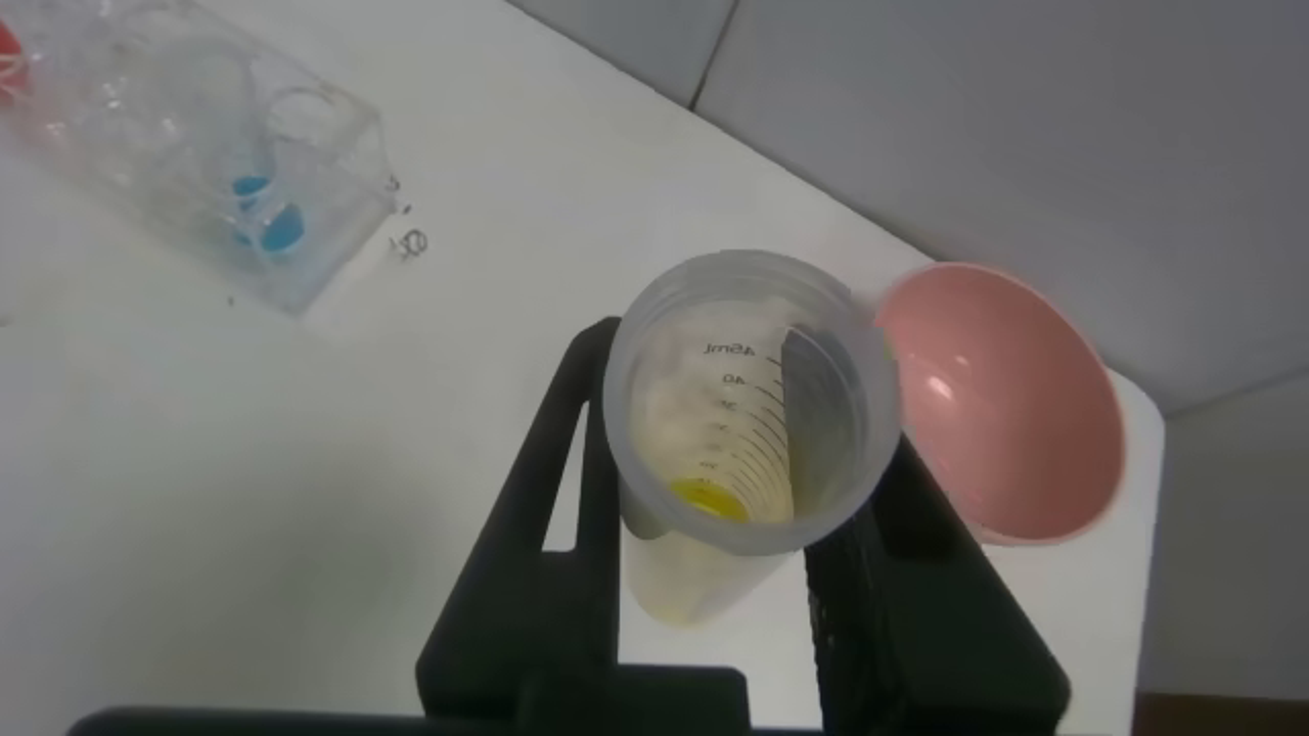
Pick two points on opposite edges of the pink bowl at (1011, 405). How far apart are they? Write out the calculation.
Actual size ≈ 14.6 cm
Opposite edges: (924, 271), (1085, 526)
Size in the image = √((1085 − 924)² + (526 − 271)²) = 302 px
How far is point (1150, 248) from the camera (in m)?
0.373
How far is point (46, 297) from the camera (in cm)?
30.3
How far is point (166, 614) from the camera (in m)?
0.267
